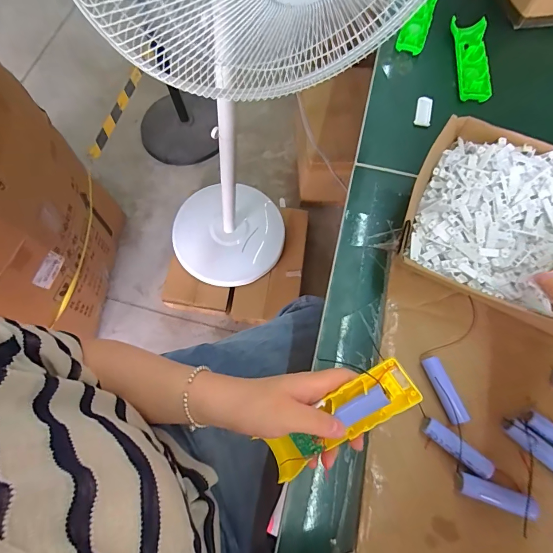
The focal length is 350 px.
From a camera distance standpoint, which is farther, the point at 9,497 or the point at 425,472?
the point at 425,472

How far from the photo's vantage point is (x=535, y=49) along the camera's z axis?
0.588m

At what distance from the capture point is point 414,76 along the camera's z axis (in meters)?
0.542

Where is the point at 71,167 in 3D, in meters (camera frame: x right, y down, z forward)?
(-0.521, -0.278, 0.838)

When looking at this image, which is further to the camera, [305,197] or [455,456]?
[305,197]

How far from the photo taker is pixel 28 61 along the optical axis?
1.300 meters

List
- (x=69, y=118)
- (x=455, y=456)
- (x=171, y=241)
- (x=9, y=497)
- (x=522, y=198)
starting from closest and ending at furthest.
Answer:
(x=9, y=497) < (x=455, y=456) < (x=522, y=198) < (x=171, y=241) < (x=69, y=118)

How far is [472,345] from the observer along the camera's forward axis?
1.340ft

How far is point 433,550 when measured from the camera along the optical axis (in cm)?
35.3

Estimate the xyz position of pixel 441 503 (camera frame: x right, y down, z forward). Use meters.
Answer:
(0.158, 0.217, 0.370)

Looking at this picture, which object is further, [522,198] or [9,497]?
[522,198]

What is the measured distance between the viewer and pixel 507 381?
40.3cm

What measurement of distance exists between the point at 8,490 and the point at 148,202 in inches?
48.69

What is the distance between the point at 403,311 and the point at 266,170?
1.027m

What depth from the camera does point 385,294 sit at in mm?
436

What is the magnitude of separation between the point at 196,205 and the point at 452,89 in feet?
2.709

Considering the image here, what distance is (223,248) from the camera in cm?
112.1

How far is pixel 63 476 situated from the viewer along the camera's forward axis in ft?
0.719

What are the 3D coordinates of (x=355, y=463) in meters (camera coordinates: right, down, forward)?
(0.080, 0.190, 0.385)

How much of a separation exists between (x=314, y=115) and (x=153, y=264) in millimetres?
724

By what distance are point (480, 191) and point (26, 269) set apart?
0.810 m

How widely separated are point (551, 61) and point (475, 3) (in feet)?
0.527

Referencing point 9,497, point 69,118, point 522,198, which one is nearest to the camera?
point 9,497
